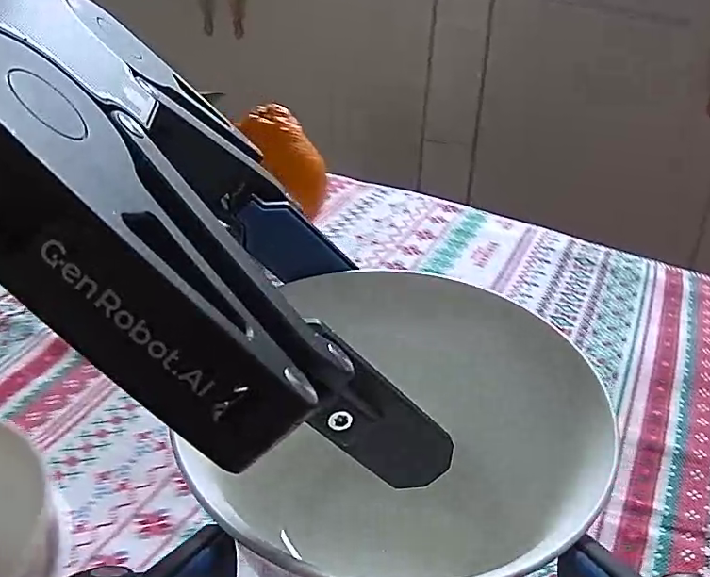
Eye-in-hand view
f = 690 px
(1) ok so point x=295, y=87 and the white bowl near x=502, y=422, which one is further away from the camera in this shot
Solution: point x=295, y=87
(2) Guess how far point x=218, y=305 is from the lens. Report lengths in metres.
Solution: 0.107 m
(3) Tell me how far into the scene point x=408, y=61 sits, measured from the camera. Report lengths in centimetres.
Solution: 105.8 cm
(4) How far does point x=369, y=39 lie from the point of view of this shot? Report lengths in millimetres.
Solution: 1066 mm
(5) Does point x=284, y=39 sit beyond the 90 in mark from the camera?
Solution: no
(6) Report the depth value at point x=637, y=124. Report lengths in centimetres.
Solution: 96.0 cm
